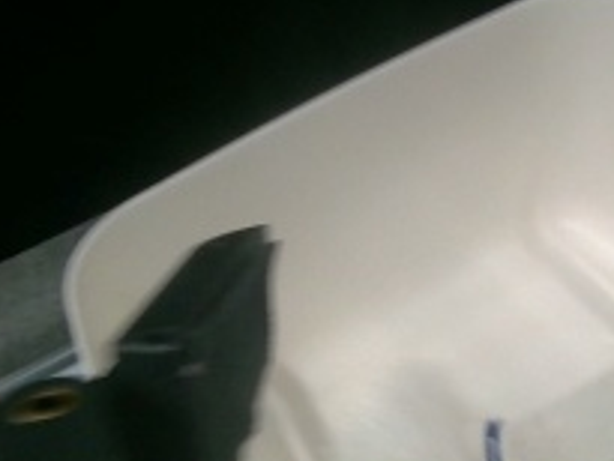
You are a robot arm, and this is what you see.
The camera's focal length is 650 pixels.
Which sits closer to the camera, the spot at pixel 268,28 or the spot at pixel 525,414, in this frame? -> The spot at pixel 525,414.
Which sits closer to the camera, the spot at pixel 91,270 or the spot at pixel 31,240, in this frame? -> The spot at pixel 91,270.
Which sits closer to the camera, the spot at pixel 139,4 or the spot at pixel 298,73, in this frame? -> The spot at pixel 139,4.
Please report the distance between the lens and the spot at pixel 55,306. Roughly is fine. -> 140 centimeters.
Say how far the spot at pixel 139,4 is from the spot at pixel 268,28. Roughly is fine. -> 22 centimeters.
